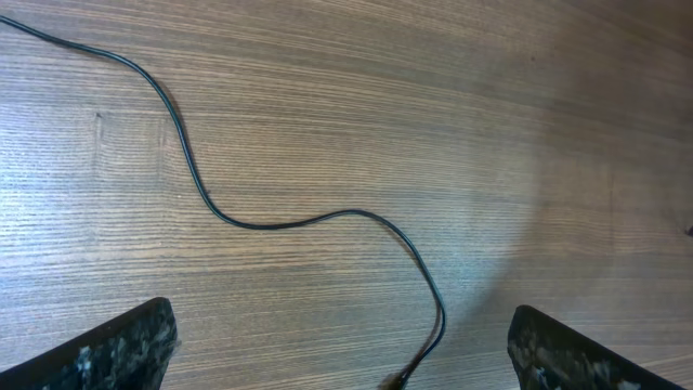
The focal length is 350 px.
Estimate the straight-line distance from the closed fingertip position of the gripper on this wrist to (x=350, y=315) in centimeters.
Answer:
18.3

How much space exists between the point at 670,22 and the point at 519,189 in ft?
1.16

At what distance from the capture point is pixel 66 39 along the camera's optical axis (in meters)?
0.22

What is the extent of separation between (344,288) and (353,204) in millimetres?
65

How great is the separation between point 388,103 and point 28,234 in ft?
0.85

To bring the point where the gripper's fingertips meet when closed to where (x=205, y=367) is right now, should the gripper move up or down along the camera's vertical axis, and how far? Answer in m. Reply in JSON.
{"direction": "down", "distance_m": 0.080}

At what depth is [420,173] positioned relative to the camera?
302 mm

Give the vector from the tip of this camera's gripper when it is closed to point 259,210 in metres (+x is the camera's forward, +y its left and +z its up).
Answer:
(0.157, 0.062, 0.023)

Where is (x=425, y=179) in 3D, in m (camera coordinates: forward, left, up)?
(0.303, -0.067, 0.014)

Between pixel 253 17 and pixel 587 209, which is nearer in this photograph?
pixel 253 17

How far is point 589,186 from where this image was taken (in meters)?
0.37

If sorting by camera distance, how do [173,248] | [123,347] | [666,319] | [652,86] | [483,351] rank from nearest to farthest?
[123,347] < [173,248] < [483,351] < [666,319] < [652,86]

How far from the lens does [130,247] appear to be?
222mm

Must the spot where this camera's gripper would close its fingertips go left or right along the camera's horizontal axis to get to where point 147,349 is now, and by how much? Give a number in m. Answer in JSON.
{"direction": "left", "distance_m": 0.046}

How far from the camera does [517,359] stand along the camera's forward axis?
9.2cm

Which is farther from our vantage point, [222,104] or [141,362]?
[222,104]

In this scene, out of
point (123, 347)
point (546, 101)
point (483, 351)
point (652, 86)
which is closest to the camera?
point (123, 347)

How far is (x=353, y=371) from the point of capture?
26.5cm

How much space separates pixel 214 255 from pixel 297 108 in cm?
12.2

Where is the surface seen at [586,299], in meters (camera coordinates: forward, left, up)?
(0.358, -0.246, -0.107)

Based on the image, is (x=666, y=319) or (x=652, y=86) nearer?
(x=666, y=319)

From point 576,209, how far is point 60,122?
447 millimetres

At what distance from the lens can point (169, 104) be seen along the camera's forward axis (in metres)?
0.24

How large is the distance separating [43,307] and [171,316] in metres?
0.17

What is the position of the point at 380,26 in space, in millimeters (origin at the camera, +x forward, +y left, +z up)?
(301, -28, 146)

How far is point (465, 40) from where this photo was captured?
332 mm

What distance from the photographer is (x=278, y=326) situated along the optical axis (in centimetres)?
25.0
